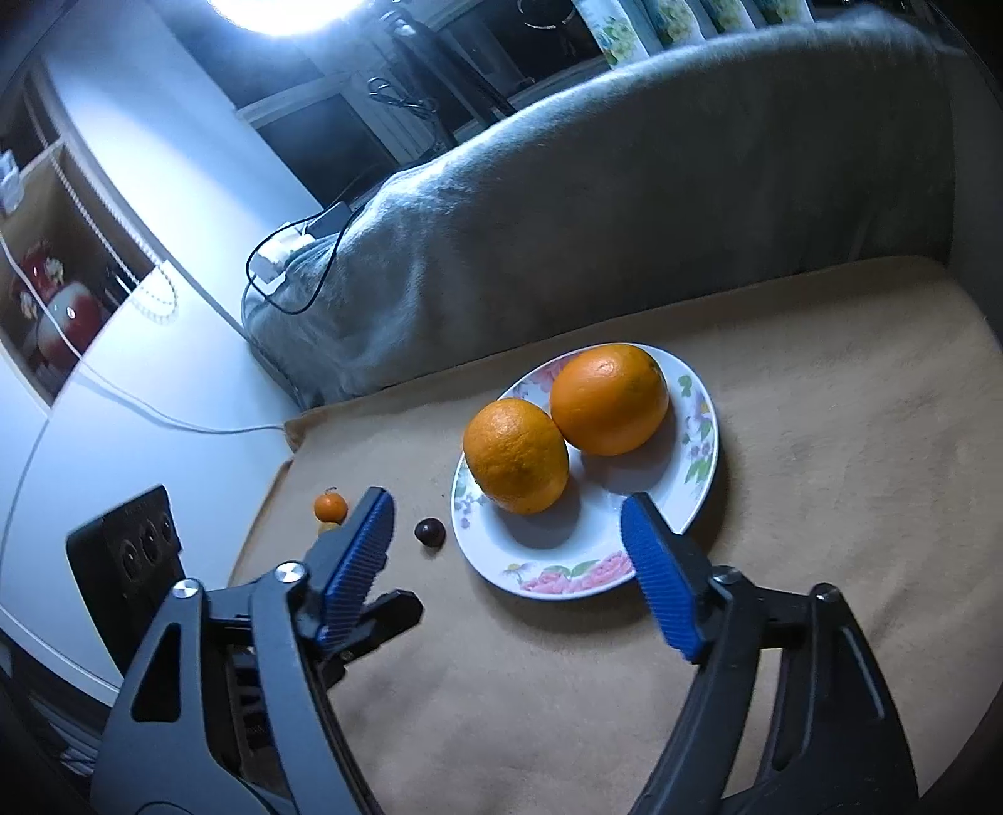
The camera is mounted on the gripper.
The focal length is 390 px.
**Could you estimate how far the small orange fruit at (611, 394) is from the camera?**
About 7.9 in from the camera.

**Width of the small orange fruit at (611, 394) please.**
2.6 in

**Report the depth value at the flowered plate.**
8.4 in.

